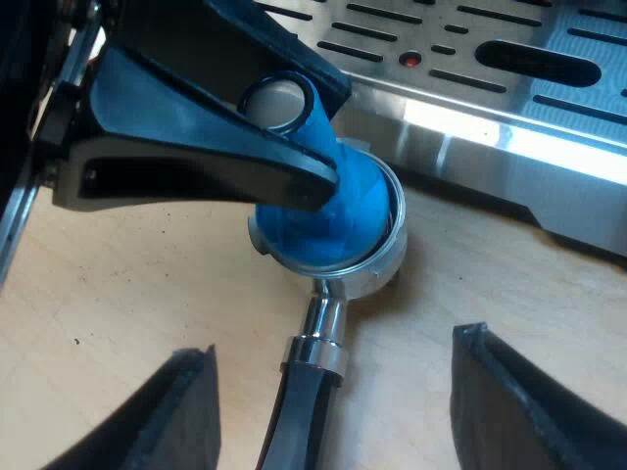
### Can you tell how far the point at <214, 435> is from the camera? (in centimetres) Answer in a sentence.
The distance between the lens and the point at <214, 435> is 12.2 cm.

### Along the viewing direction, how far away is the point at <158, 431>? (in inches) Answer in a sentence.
The distance from the camera to the point at <158, 431> is 3.4 in.

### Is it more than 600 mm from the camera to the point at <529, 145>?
No

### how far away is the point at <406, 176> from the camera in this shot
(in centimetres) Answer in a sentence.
Along the camera's viewing axis, the point at <406, 176> is 32.2 cm out.

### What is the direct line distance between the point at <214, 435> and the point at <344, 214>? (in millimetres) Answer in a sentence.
As the crow flies, the point at <214, 435> to the point at <344, 214> is 101 mm.

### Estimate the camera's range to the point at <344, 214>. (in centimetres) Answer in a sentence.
The range from the camera to the point at <344, 214> is 20.4 cm.

